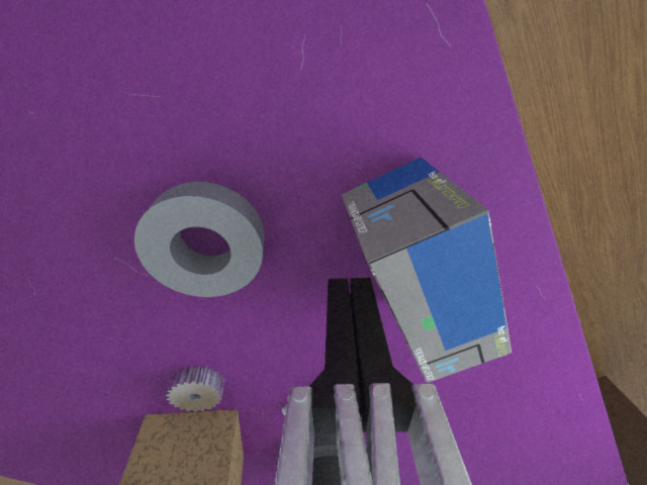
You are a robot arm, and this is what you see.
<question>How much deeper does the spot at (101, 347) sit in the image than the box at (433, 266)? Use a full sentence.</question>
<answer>Depth-wise, the spot at (101, 347) exceeds the box at (433, 266) by 9.8 centimeters.</answer>
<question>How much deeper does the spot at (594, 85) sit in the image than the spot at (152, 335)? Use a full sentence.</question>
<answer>Depth-wise, the spot at (594, 85) exceeds the spot at (152, 335) by 61.3 centimeters.</answer>
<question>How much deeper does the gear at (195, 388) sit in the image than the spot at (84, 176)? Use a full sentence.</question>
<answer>Depth-wise, the gear at (195, 388) exceeds the spot at (84, 176) by 8.2 centimeters.</answer>
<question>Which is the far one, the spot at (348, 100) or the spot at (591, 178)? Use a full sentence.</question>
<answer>Depth comparison of the spot at (348, 100) and the spot at (591, 178): the farther is the spot at (591, 178).</answer>
